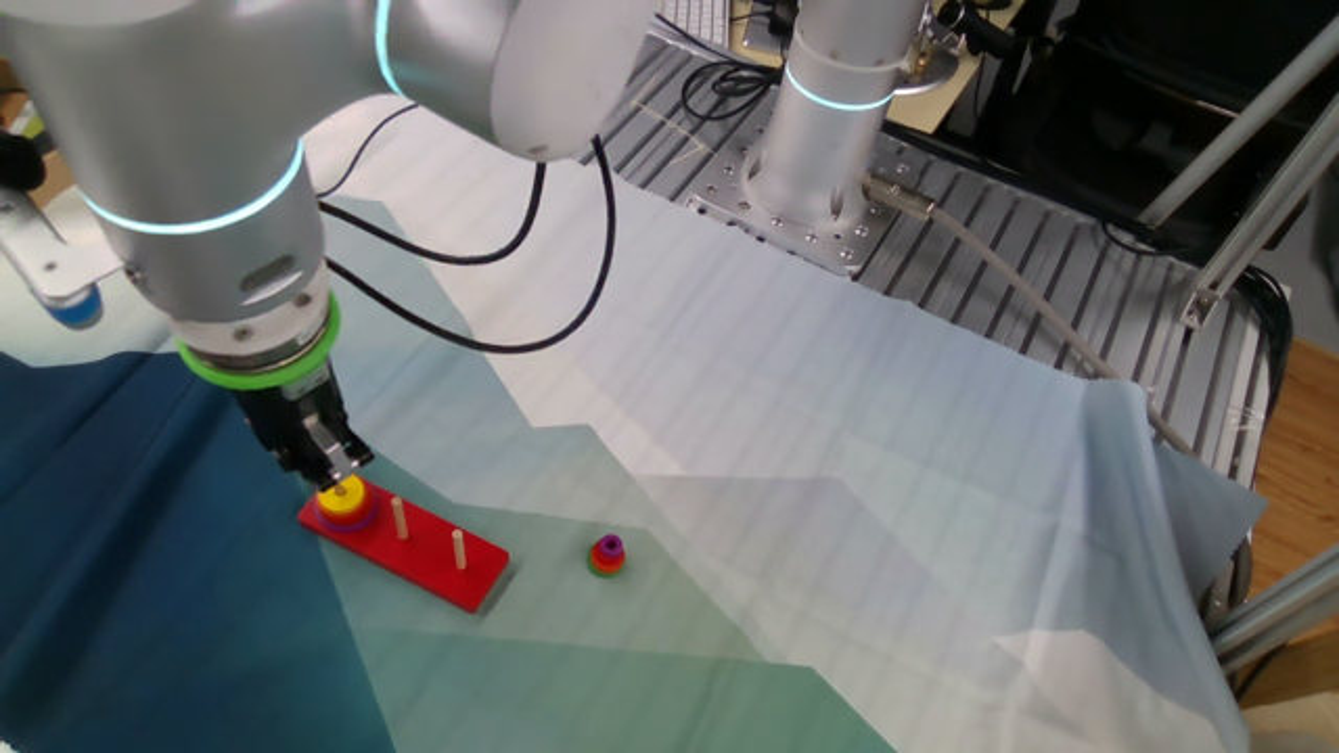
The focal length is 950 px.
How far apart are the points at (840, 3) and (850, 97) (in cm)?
10.3
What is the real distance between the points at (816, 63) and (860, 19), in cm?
7.1
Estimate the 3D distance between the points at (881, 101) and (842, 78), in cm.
6.2
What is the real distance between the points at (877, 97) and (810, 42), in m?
0.095
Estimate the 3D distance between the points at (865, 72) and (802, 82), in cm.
7.2
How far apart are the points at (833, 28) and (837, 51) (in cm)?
2.4
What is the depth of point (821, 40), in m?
0.975
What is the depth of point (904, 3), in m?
0.924
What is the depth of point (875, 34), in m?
0.948
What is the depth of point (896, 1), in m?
0.920
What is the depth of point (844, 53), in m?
0.969
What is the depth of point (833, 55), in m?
0.975
